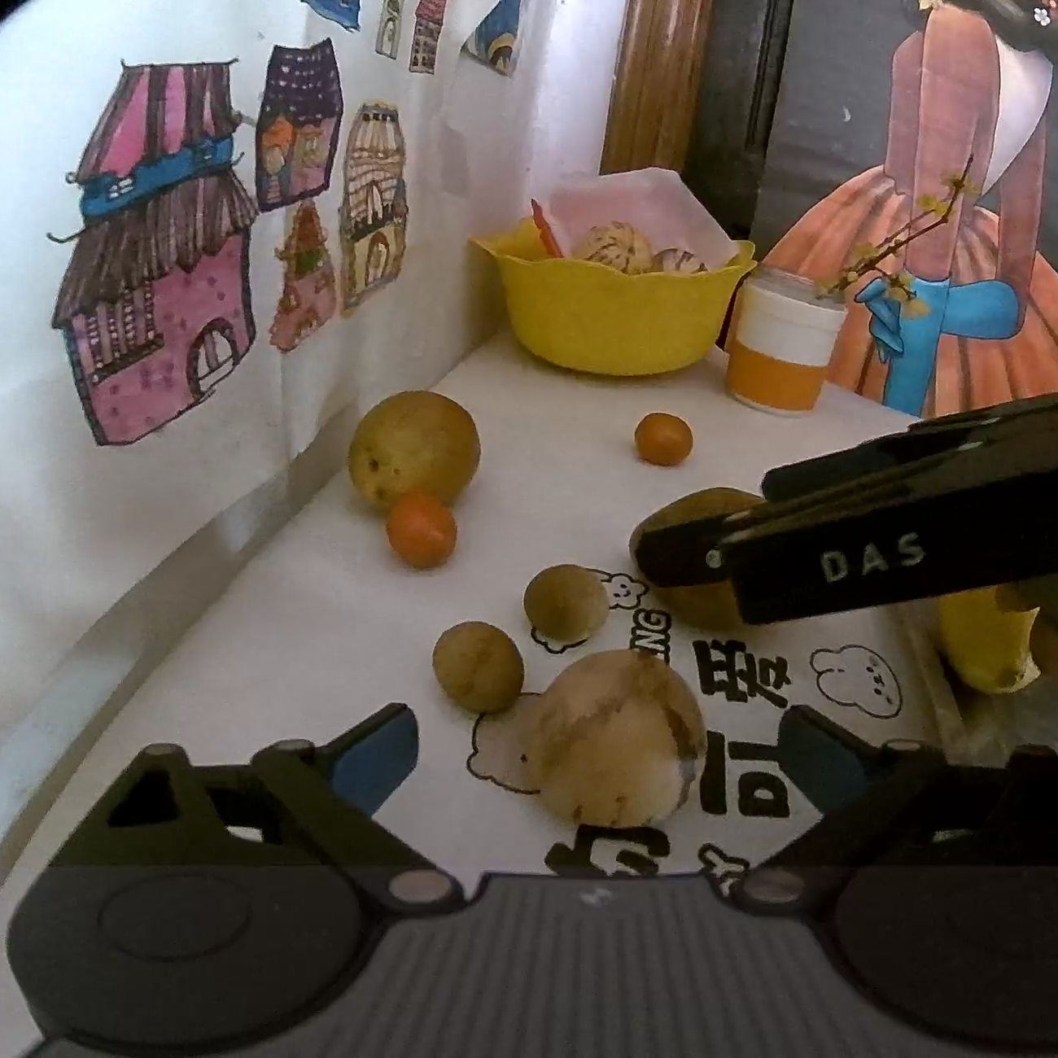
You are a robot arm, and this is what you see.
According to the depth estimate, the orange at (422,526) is 8.8 inches from the camera.
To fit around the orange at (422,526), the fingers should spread 1.2 inches.
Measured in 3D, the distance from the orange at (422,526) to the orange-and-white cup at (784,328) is 12.3 inches.
